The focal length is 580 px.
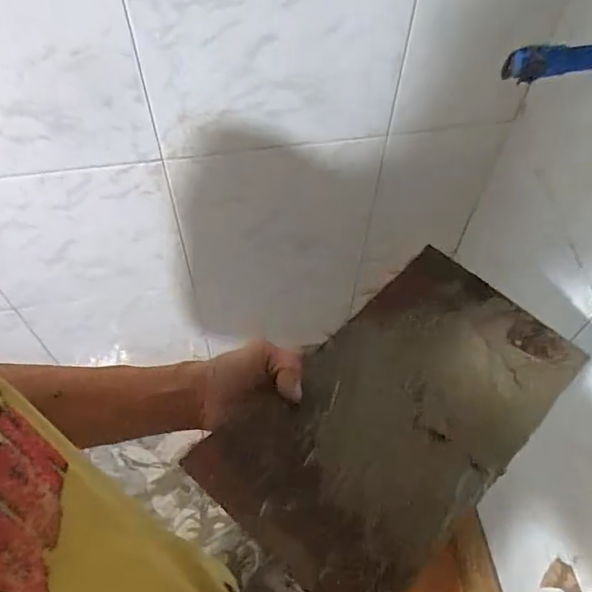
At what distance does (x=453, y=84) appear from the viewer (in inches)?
30.85

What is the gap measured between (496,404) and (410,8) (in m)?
0.447

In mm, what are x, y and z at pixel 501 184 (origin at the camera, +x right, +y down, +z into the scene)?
(311, -167, 892)

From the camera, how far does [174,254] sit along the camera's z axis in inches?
37.60

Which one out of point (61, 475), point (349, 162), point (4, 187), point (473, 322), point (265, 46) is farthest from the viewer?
point (349, 162)

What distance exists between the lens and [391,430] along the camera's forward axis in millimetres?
506

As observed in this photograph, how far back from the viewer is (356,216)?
950mm

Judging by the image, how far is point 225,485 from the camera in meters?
0.468

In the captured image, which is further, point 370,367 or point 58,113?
point 58,113

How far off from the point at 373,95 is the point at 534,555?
0.744 metres

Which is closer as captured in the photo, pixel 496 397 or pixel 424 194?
pixel 496 397

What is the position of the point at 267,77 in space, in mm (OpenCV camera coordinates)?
(-33, -254, 703)

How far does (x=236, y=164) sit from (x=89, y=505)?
0.571m

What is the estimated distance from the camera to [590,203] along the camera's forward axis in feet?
2.345

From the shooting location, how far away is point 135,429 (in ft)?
1.698

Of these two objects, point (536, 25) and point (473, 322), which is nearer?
point (473, 322)

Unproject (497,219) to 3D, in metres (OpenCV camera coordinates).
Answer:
(0.312, -0.117, 0.911)

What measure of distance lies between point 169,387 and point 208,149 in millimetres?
380

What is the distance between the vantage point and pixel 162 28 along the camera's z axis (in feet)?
2.070

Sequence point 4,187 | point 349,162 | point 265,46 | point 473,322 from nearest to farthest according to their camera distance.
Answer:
point 473,322 → point 265,46 → point 4,187 → point 349,162

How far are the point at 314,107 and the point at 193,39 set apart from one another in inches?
7.00

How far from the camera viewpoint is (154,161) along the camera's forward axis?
778mm

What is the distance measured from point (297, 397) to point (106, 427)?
0.171 metres
